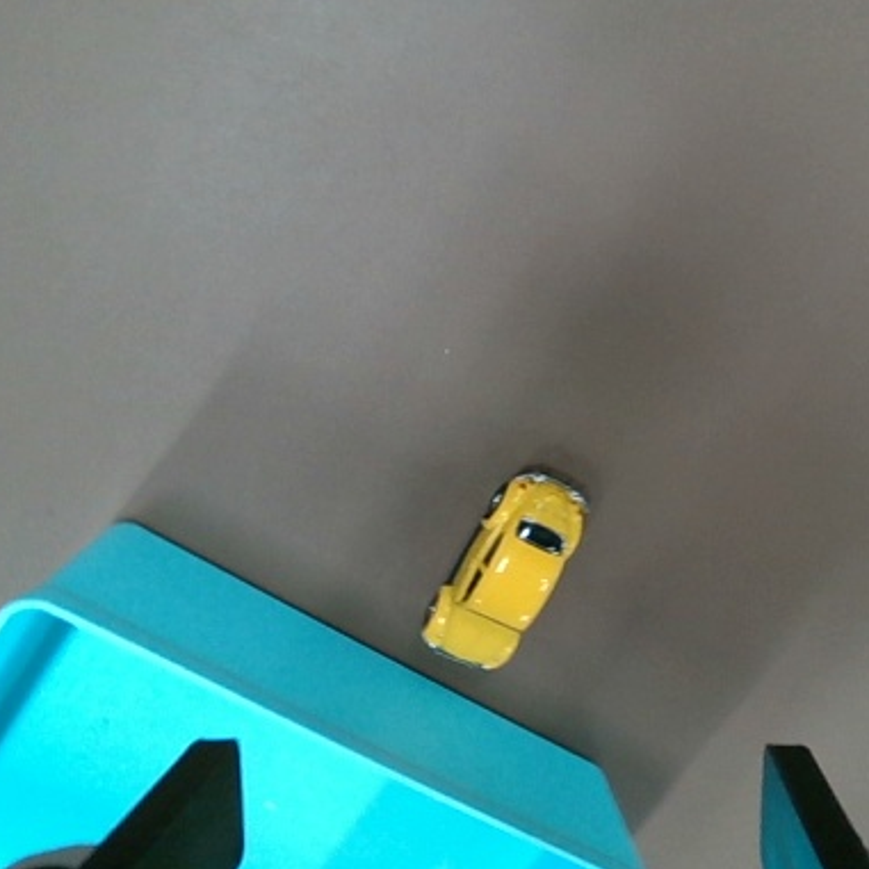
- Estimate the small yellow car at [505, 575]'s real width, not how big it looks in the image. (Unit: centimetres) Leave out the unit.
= 4.7
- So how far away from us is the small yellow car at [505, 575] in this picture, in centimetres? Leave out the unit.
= 42.8
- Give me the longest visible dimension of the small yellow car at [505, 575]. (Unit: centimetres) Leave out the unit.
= 10.6
